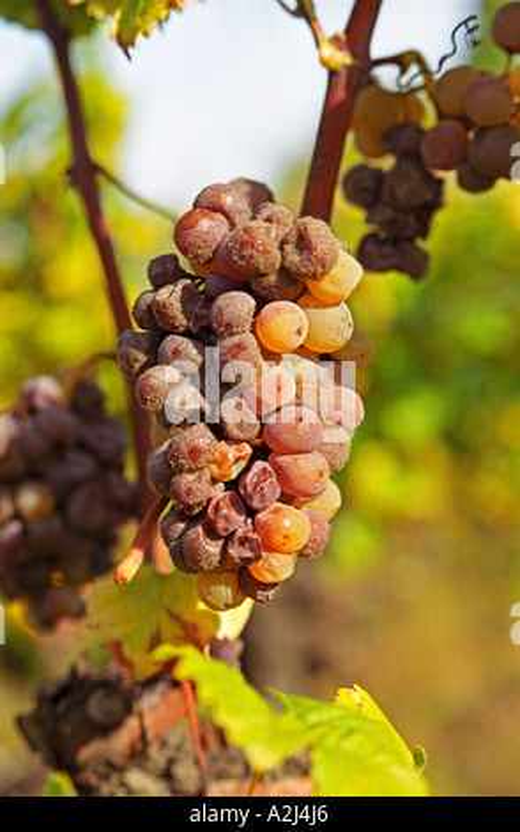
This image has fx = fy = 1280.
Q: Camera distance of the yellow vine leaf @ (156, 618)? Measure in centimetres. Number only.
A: 43
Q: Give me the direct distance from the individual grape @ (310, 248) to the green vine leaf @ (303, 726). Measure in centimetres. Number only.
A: 12
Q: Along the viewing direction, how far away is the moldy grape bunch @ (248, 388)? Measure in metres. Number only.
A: 0.34
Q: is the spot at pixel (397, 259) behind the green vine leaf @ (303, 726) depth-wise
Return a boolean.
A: True
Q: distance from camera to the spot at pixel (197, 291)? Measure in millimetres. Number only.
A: 352
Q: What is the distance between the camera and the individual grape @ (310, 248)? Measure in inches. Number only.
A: 13
